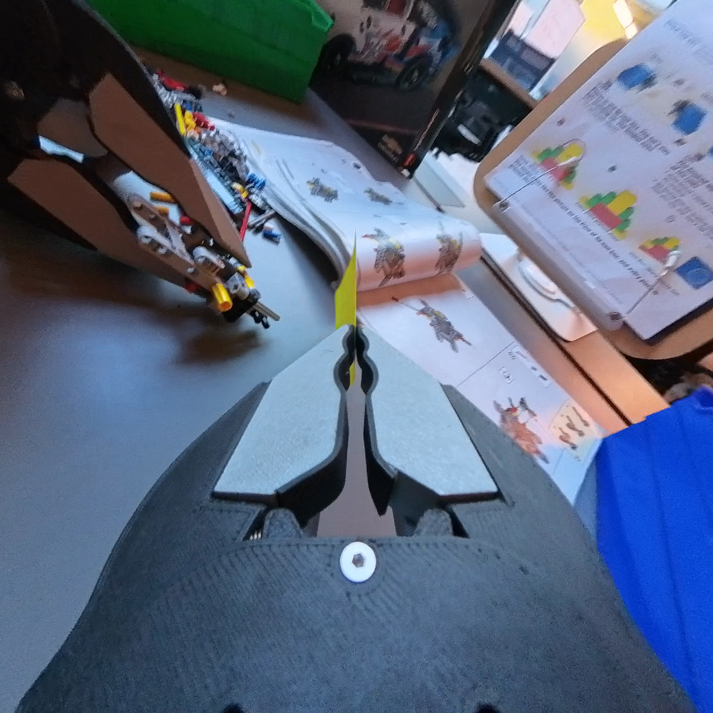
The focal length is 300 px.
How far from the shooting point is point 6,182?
5.51 inches

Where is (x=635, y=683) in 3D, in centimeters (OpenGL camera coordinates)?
(3.7, -4.3, -3.9)

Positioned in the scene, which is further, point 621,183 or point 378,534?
point 621,183

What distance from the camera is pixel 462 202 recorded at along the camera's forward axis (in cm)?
56.4

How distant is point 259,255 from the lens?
0.836ft

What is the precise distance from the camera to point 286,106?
0.449m

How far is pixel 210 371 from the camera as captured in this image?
0.182 meters

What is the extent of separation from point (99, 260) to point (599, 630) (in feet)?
0.874

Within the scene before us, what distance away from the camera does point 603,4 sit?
128.12 inches

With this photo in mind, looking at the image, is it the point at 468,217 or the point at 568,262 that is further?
the point at 468,217

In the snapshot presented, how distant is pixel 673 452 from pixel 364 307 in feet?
0.903

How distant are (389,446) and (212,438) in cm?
4.5

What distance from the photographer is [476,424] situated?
82mm

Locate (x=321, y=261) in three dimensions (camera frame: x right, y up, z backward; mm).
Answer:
(-34, 91, -286)

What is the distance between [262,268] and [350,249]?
0.245 feet

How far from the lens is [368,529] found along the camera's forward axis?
172mm

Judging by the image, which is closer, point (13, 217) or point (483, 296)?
point (13, 217)
